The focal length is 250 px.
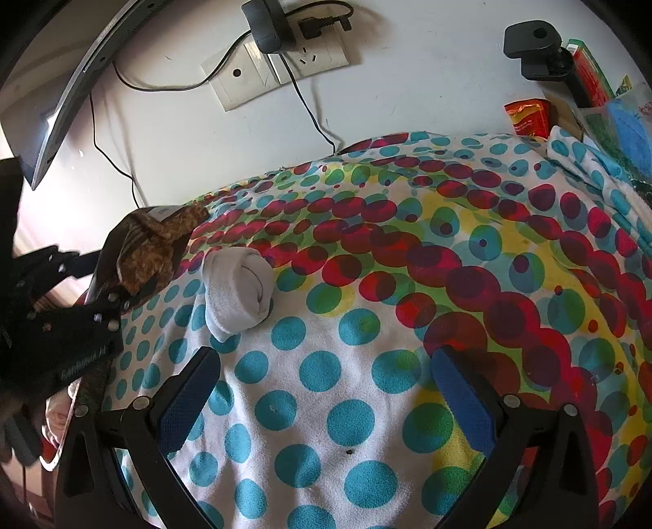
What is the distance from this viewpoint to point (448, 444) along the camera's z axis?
0.08 metres

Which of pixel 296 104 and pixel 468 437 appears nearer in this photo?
pixel 468 437

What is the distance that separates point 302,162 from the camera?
0.32 metres

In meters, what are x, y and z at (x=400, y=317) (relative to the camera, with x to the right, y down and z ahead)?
(0.042, 0.023, 0.134)

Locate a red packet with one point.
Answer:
[527,118]

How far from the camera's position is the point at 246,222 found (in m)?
0.26

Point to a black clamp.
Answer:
(534,41)

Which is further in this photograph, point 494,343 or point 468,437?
point 494,343

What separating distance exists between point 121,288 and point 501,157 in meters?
0.35

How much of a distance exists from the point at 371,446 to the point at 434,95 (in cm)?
33.7

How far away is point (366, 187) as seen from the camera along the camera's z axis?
0.23m

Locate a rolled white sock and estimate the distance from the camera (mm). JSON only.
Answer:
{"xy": [241, 285], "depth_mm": 141}

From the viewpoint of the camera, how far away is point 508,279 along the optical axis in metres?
0.12

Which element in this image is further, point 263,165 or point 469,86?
point 263,165

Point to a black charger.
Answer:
(268, 24)

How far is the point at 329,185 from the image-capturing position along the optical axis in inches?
10.06

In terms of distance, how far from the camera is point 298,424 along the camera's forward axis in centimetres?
11.3

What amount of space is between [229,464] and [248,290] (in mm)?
106

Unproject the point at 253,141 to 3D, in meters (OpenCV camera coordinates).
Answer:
(-0.099, -0.186, 0.299)

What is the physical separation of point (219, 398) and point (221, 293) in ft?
0.23

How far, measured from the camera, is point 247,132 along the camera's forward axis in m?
0.29
